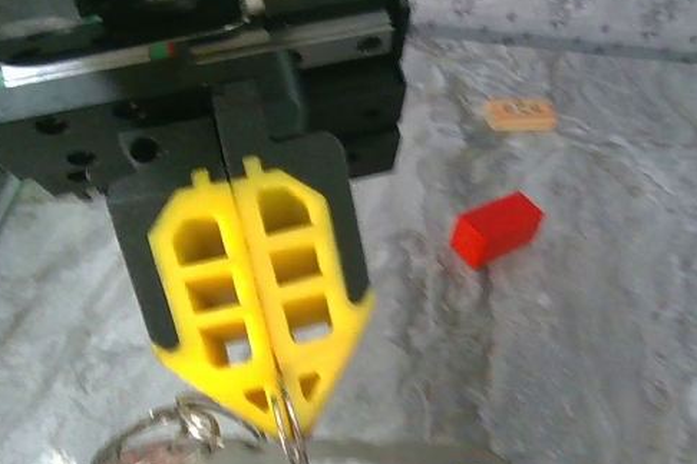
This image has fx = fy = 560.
Rotate this image 180 degrees: would the small wooden block at (505, 115) then appear higher than the red block at (502, 224)?
Options: no | yes
no
Suppose the red block at (502, 224) gets nudged to the right in the picture; would it end up more centred?
Options: no | yes
no
